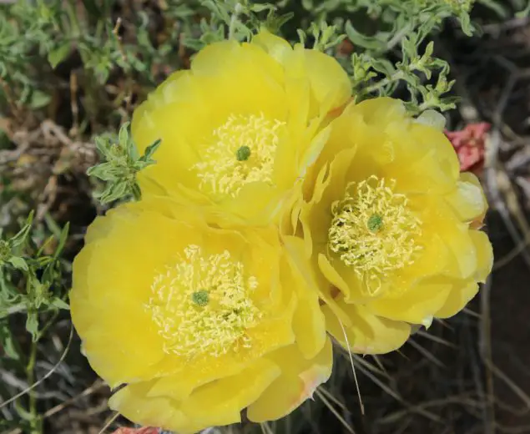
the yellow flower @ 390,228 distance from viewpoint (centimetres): 32
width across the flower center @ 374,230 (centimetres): 3
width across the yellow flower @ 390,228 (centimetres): 7
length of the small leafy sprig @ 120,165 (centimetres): 2
